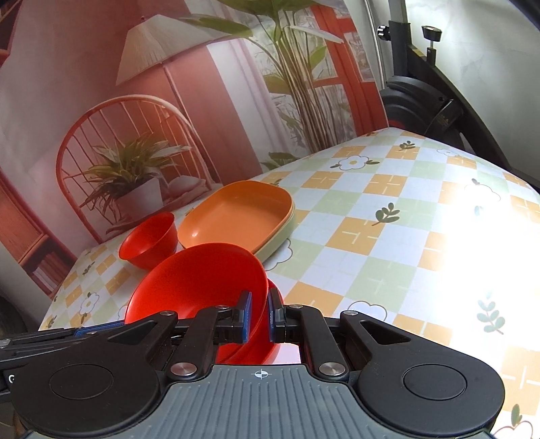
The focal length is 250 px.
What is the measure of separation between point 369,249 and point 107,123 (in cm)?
62.0

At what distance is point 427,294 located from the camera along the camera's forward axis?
0.19m

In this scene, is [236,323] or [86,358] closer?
[86,358]

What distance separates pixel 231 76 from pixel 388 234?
0.51 meters

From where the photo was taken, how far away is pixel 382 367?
0.176 feet

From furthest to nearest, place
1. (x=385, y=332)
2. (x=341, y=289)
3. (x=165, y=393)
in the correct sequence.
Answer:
(x=341, y=289) → (x=385, y=332) → (x=165, y=393)

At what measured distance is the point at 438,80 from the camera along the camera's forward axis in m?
0.43

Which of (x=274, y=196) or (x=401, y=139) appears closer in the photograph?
(x=274, y=196)

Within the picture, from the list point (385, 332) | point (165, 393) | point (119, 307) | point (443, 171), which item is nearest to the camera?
point (165, 393)

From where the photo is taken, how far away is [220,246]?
19.1 centimetres

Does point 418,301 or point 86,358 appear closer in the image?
point 86,358

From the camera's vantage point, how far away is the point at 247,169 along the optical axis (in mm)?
667

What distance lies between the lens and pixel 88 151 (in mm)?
516

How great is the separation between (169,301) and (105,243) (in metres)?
0.55

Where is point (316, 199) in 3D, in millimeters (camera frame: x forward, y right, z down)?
(375, 88, -55)

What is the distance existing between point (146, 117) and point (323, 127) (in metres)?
0.46

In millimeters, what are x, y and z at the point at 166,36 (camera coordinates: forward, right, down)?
(415, -214, -458)

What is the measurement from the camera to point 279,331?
0.10m

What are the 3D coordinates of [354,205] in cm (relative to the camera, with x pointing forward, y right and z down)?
(32.7, 13.1, -4.1)

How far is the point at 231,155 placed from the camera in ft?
2.10

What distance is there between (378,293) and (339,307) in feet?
0.13

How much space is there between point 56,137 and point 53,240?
341 millimetres

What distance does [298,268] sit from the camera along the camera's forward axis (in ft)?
0.93
